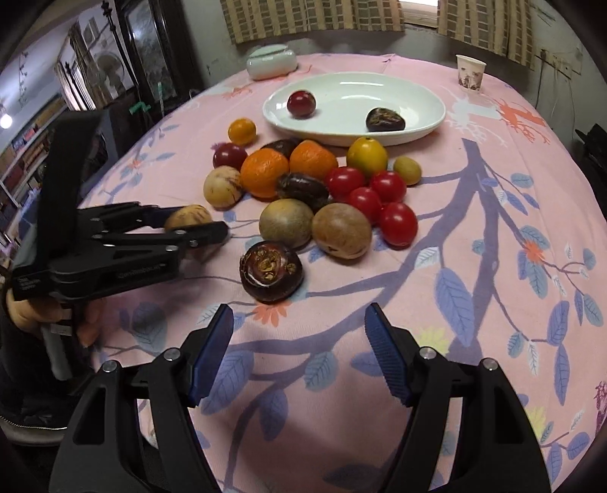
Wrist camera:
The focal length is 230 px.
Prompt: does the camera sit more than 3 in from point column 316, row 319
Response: yes

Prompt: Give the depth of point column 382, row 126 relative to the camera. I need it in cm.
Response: About 22.2 cm.

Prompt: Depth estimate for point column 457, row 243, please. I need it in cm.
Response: Estimated at 15.4 cm.

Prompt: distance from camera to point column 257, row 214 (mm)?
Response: Around 206 mm.

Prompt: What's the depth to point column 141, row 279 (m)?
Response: It's roughly 0.109 m from the lens.

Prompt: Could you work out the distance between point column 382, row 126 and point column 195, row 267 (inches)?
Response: Roughly 9.4 in in a straight line.

